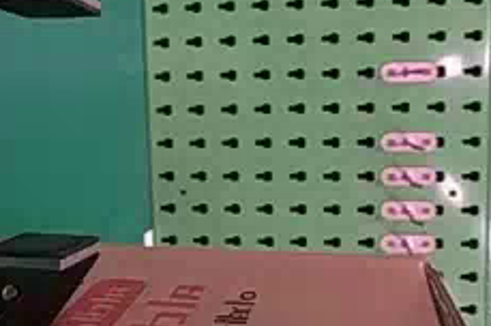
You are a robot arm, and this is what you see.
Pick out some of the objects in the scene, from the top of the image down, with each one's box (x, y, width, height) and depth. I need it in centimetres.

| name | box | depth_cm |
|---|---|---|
| pink plastic clip | [380, 62, 60, 22] | 67.3 |
| pink plastic clip | [382, 133, 58, 19] | 68.4 |
| pink plastic clip | [382, 167, 58, 20] | 69.1 |
| pink plastic clip | [382, 202, 55, 21] | 69.6 |
| pink plastic clip | [380, 234, 57, 21] | 70.4 |

